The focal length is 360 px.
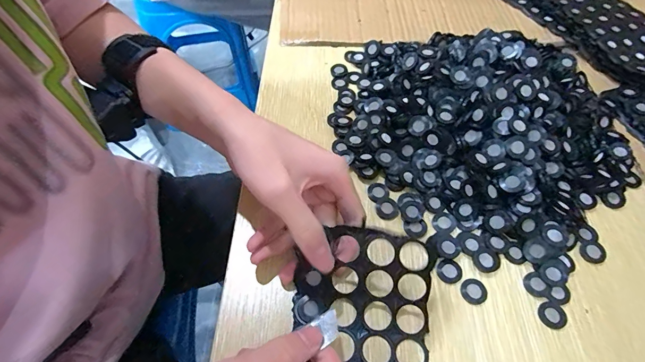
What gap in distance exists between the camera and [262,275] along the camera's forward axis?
10.65 inches

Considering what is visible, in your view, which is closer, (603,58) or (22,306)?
(22,306)

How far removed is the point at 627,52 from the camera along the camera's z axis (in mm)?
413

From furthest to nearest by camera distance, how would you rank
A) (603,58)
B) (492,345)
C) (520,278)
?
(603,58) > (520,278) > (492,345)

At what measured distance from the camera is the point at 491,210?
0.293 meters

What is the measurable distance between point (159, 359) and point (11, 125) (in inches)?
13.98

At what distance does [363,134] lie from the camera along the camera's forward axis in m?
0.344

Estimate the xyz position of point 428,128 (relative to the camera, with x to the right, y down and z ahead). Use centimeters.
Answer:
(9.5, -4.8, 32.7)

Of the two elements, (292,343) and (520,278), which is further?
(520,278)

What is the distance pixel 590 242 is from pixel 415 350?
17.2 centimetres

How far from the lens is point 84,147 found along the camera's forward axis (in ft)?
0.820

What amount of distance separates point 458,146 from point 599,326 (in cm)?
16.6

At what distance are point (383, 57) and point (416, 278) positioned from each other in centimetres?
25.0

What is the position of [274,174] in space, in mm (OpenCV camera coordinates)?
(-30, -4, 230)

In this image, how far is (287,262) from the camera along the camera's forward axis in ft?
0.859

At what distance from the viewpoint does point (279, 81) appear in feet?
1.283

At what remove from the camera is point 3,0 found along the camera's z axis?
0.654 feet

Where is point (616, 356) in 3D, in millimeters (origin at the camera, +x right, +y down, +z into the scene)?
(202, 121, 249)

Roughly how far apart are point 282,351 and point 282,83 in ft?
0.915

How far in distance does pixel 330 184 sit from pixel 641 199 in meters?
0.285

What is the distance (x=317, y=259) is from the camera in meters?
0.231

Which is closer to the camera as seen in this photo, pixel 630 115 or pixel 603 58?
pixel 630 115

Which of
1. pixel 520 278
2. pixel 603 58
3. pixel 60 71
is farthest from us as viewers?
pixel 603 58
